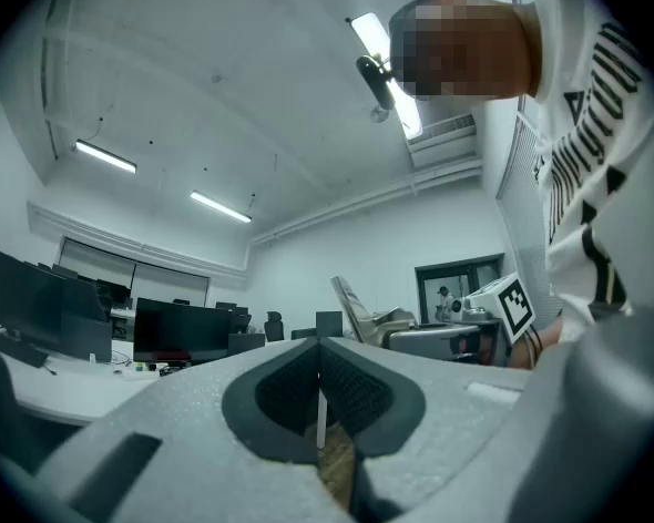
Q: Let me know the depth of the surface at (180,211).
A: 10.1 ft
Q: Tell me the distance from the viewpoint to the surface at (222,228).
A: 13.0 ft
Q: Estimate depth: the surface at (278,216).
A: 13.0 ft
Q: Judging from the image, how far is the surface at (275,167) from the surface at (180,211)?
A: 8.7 ft
Q: Please identify which of the surface at (259,313) and the surface at (200,142) is nearest the camera.
A: the surface at (200,142)
Q: How far does the surface at (275,167) lie from the point of view of this shot?
A: 8.5 ft
Q: What's the depth to the surface at (257,328)?
A: 12.4 ft
